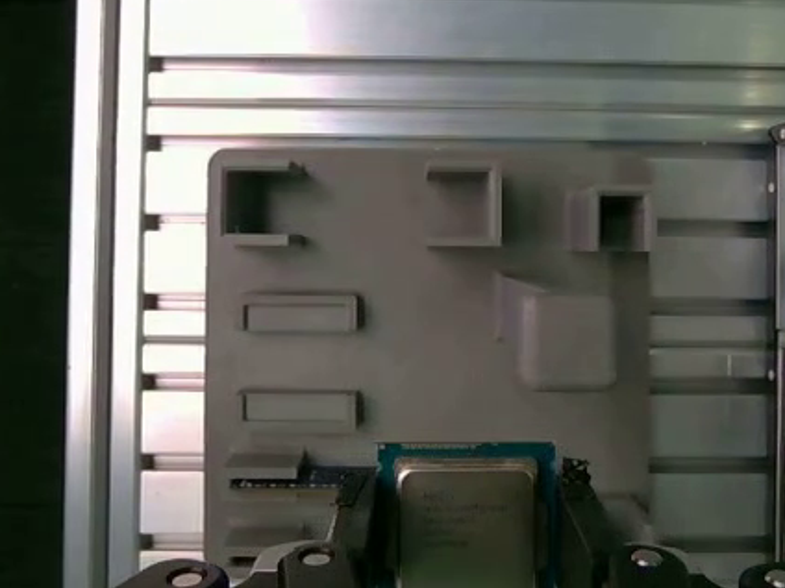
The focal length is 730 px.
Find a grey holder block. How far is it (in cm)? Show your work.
Position in the image: (561, 335)
Opposite edges: (555, 293), (558, 391)
Apparent span = √((558 − 555)² + (391 − 293)²) = 98 px
True span ≈ 3.0 cm
Depth = focal length × true span ÷ apparent span = 730 × 3.0 ÷ 98 = 22.3 cm
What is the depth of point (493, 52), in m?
0.371
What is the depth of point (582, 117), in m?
0.371
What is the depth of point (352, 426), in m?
0.346
